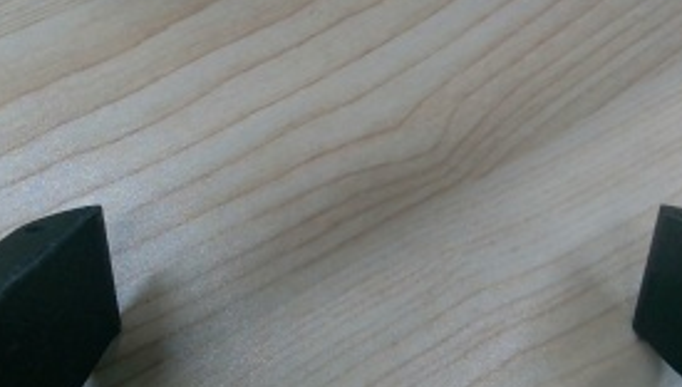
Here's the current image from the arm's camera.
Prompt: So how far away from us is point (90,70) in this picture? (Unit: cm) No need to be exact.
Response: 12 cm

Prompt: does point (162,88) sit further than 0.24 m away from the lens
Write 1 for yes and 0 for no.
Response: 0

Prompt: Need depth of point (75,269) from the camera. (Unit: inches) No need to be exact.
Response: 3 in

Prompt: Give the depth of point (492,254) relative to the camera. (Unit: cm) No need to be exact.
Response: 11 cm

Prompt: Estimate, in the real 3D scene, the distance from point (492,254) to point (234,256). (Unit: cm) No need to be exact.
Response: 5 cm

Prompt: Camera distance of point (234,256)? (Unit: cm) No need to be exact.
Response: 11 cm

